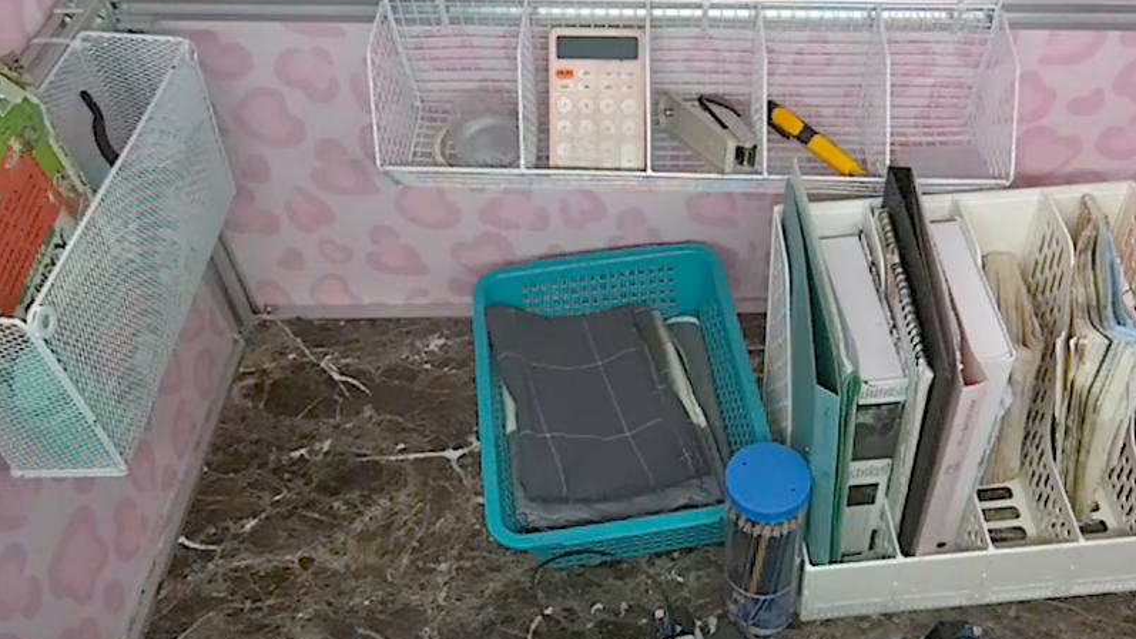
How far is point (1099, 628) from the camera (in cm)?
97.6
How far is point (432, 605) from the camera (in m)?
0.996
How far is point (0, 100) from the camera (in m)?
0.736
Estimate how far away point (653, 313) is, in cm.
117.4
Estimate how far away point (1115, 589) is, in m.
0.992
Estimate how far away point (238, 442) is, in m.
1.122
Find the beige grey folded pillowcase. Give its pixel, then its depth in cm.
(686, 341), 115.6 cm
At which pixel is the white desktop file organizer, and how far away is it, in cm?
(972, 385), 76.2 cm
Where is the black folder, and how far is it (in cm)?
(932, 308), 80.3 cm
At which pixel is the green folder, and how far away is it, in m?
(831, 394), 0.750 m
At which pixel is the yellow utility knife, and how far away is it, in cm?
(791, 124), 100.2 cm
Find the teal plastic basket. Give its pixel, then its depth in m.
(536, 281), 1.140 m
